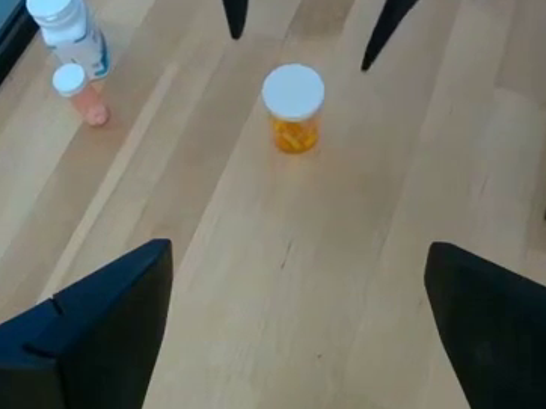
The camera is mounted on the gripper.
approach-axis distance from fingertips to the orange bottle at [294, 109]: 24.8 cm
